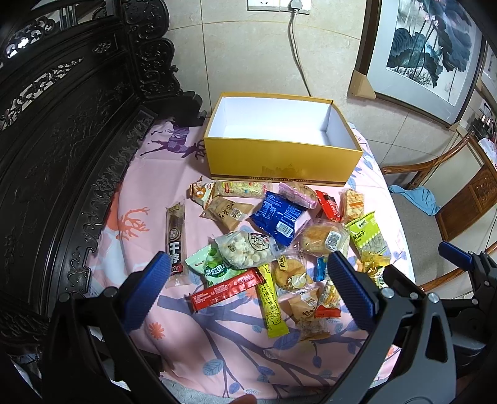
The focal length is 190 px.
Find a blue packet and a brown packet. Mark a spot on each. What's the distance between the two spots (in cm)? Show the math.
Blue packet: at (276, 216), depth ≈ 33.5 cm
Brown packet: at (221, 209), depth ≈ 35.7 cm
Gap in the image plane ≈ 10.1 cm
Depth gap = 35.7 − 33.5 = 2.2 cm
Total distance = √(gap in the image plane² + depth gap²) = √(10.1² + 2.2²) = 10.3 cm
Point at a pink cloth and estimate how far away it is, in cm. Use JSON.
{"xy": [220, 351], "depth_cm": 23.3}
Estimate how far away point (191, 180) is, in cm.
43.6
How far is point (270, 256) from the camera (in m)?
0.30
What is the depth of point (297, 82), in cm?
51.3
